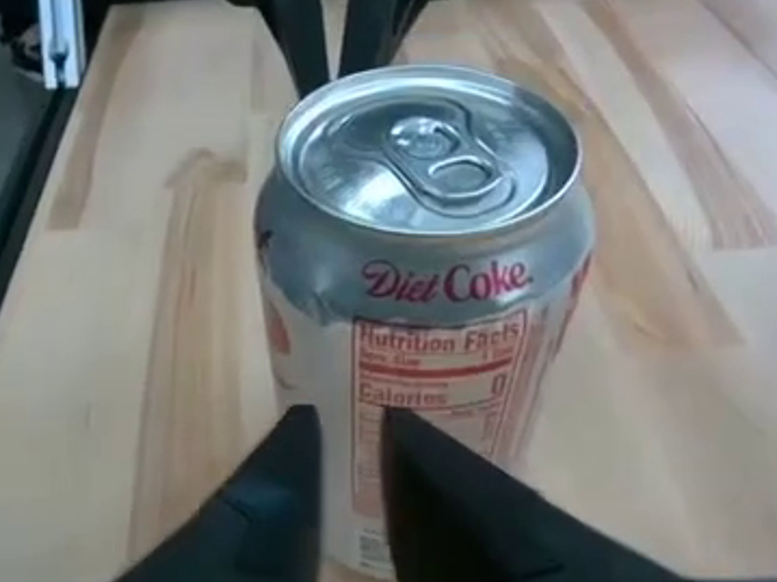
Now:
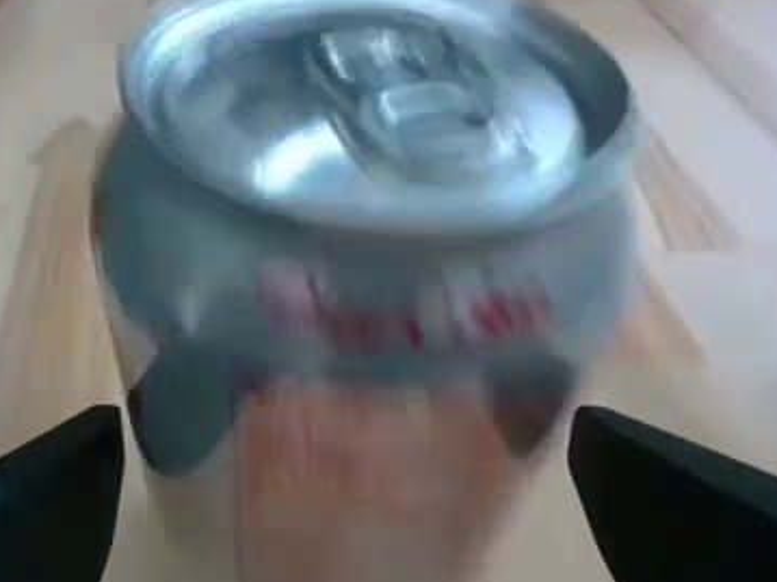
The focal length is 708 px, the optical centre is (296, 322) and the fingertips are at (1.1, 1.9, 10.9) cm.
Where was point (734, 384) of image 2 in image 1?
[771, 366]
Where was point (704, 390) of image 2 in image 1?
[742, 372]
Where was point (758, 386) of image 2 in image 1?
out of view
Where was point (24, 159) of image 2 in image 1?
[160, 184]
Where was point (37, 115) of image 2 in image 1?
[167, 146]
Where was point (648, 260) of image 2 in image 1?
[699, 259]
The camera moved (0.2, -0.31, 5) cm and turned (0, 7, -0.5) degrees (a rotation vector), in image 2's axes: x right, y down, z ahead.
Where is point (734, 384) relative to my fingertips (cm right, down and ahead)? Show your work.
Same point in image 1: (771, 366)
Lens distortion: small
Without the rotation = (771, 366) rotated by (0, -7, 0.5) degrees = (654, 366)
Parallax in x = 654 - 734 = -80 px
Pixels from centre = 654 - 296 = 358 px
Depth = (focal length · move right - pixels from centre · move ahead) / parallax = (708 · 0.2 - 358 · 5) / (-80) = (141.6 - 1790) / (-80) = -1648.4 / (-80) = 20.6 cm
Right of the camera ≈ 12.9 cm
Down from the camera ≈ 1.8 cm
Offset = (right, down, depth) - fingertips = (12.9, 1.8, 20.6) - (1.1, 1.9, 10.9) = (11.8, -0.1, 9.7) cm
Is that point where the fingertips would close? no
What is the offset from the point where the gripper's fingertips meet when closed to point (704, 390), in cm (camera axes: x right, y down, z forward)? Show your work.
Same point in image 1: (742, 372)
Lens distortion: small
Without the rotation = (742, 372) rotated by (0, -7, 0.5) degrees = (629, 372)
Parallax in x = 629 - 704 = -75 px
Pixels from centre = 629 - 296 = 333 px
Depth = (focal length · move right - pixels from centre · move ahead) / parallax = (708 · 0.2 - 333 · 5) / (-75) = (141.6 - 1665) / (-75) = -1523.4 / (-75) = 20.3 cm
Right of the camera = (x - centre x) · depth / focal length = (704 - 296) · 20.3 / 708 = 11.7 cm
Down from the camera = (y - centre y) · depth / focal length = (390 - 322) · 20.3 / 708 = 1.9 cm
Offset = (right, down, depth) - fingertips = (11.7, 1.9, 20.3) - (1.1, 1.9, 10.9) = (10.6, 0.0, 9.4) cm
Is that point where the fingertips would close? no
